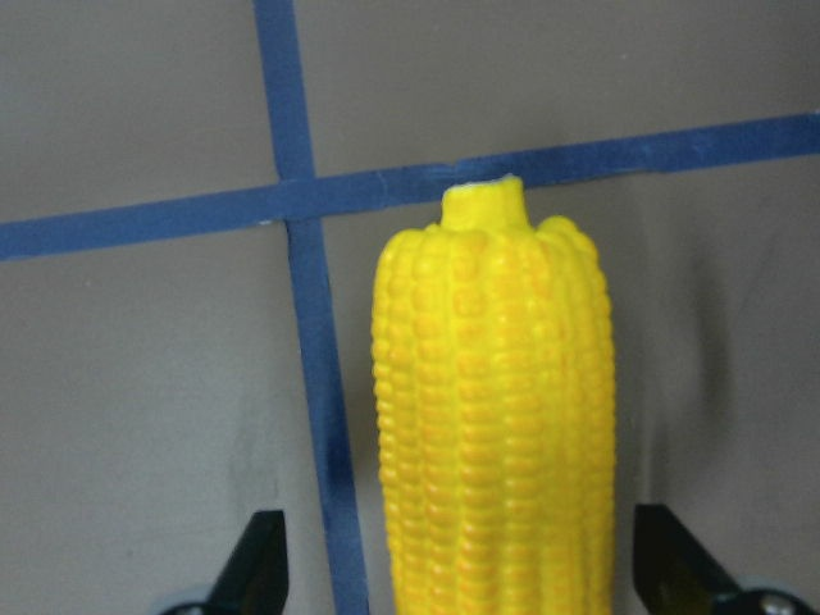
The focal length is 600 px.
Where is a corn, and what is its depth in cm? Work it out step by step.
Location: (493, 364)
Edges: (376, 395), (613, 395)
Size in the image = 613 - 376 = 237 px
Actual size ≈ 4.7 cm
Depth = focal length × actual size / size in the image = 600 × 4.7 / 237 = 11.9 cm
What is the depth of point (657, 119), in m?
0.144
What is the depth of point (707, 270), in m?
0.147
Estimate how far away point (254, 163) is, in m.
0.152
